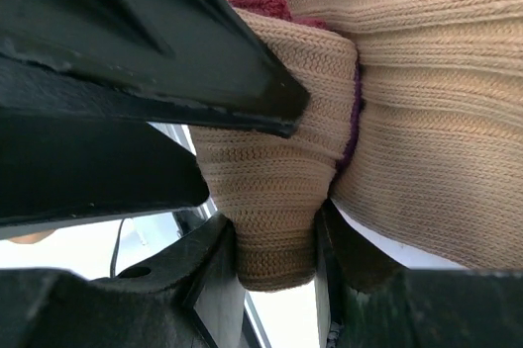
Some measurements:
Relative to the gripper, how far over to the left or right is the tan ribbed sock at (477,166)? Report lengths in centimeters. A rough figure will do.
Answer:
5 cm to the right
